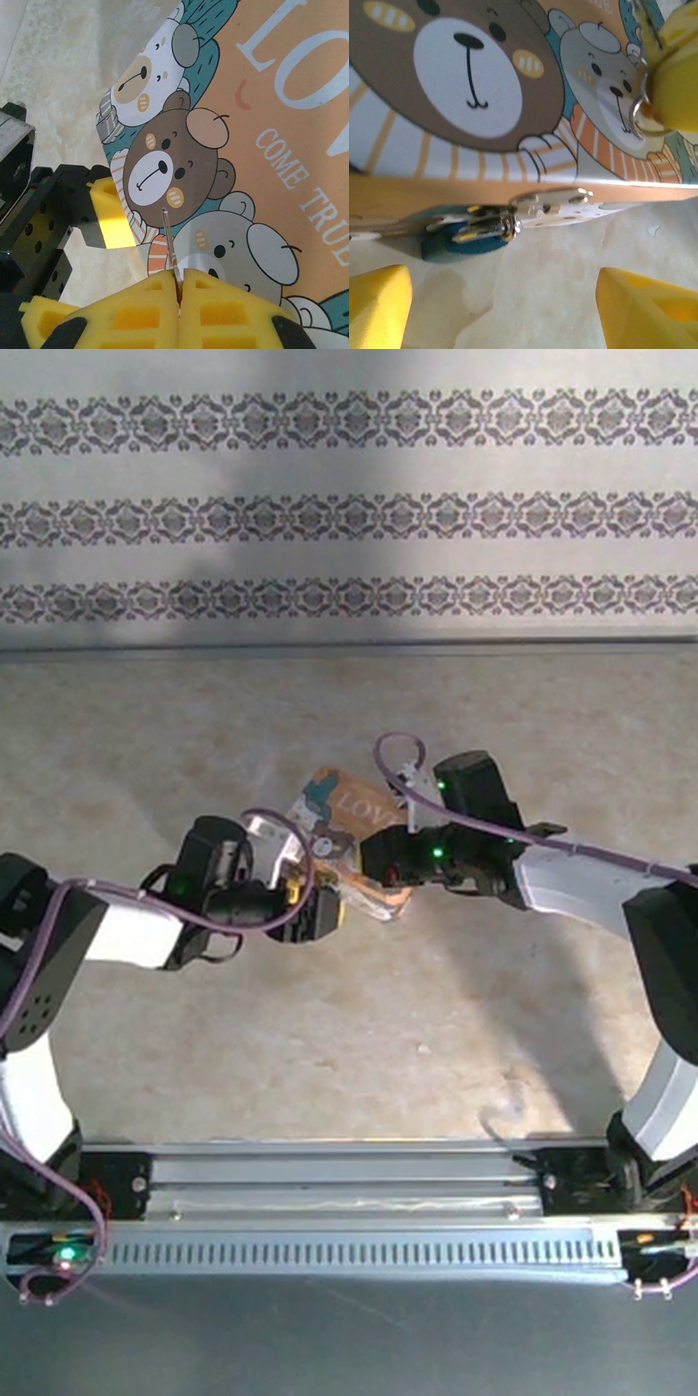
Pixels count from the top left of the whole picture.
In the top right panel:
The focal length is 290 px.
Q: Give me the in-plane correction for aiming the gripper at the teal padlock located at (464, 235). No need to be exact.
A: 12 millimeters to the left, 17 millimeters up
